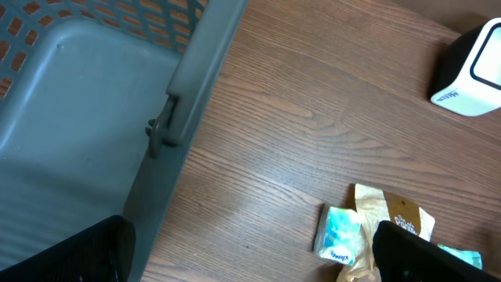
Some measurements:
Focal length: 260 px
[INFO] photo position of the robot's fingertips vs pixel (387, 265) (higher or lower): higher
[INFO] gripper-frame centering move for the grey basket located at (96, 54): 214 mm left and 27 mm up
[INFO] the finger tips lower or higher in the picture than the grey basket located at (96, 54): lower
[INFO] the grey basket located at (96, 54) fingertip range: 365 mm
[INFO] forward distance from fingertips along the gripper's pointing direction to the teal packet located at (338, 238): 185 mm
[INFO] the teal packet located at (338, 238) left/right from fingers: 121 mm right
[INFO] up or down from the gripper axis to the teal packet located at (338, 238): down
